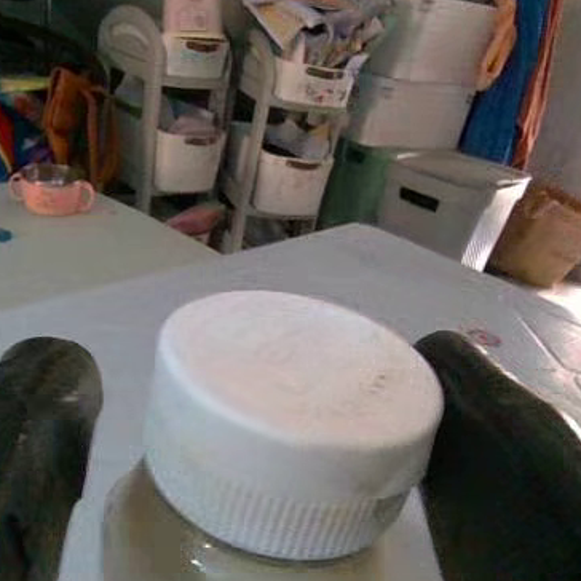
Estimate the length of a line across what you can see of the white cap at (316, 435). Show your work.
Physical size ≈ 3.4 cm
Opposite edges: (151, 387), (425, 467)
Size in the image = √((425 − 151)² + (467 − 387)²) = 285 px
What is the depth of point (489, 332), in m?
0.46
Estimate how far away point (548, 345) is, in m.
0.45
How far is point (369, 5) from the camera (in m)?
1.41
